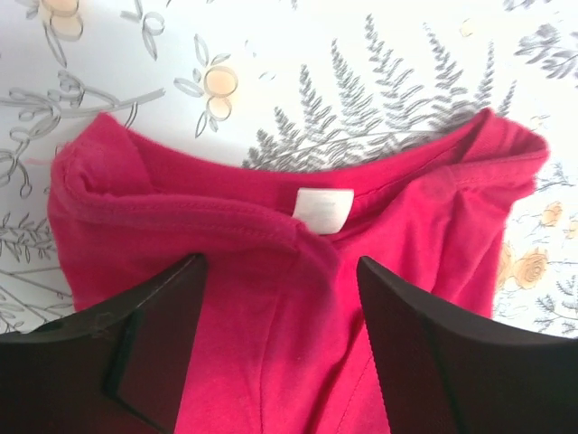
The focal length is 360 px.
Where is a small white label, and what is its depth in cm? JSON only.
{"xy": [323, 208], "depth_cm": 15.3}
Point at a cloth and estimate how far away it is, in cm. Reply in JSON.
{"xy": [282, 362], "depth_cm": 16.4}
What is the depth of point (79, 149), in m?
0.114
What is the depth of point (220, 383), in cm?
15.7
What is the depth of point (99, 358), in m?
0.066
